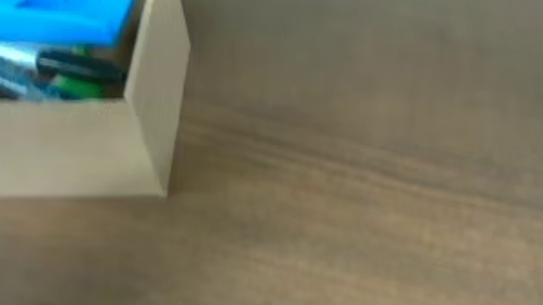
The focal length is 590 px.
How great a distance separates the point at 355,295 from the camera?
1.163 feet

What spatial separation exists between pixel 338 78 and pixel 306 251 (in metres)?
0.143

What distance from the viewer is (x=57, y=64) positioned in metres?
0.354

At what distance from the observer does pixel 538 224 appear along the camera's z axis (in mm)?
372

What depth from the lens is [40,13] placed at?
35.3 cm

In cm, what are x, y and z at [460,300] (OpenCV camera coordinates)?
(11.4, 8.9, 34.8)

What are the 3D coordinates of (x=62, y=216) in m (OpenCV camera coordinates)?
(-0.129, 0.040, 0.396)

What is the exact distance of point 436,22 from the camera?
0.476 meters

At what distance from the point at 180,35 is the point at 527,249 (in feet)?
0.912

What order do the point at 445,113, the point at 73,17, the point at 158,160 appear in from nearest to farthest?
the point at 73,17 → the point at 158,160 → the point at 445,113

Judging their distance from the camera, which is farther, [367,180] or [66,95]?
[367,180]

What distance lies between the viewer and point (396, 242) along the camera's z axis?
1.218 ft

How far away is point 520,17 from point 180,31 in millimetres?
282

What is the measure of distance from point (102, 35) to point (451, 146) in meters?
0.241

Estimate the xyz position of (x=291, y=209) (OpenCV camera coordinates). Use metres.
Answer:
(0.015, 0.037, 0.389)

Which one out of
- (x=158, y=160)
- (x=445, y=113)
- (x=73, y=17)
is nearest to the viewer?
(x=73, y=17)

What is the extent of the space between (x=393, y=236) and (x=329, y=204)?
0.047 meters

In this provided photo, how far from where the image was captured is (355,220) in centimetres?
38.1

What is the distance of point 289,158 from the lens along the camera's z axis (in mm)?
410

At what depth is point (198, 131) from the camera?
42.7 cm

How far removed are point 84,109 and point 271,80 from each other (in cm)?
16.8

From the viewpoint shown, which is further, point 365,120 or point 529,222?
point 365,120

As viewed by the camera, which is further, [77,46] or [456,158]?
[456,158]
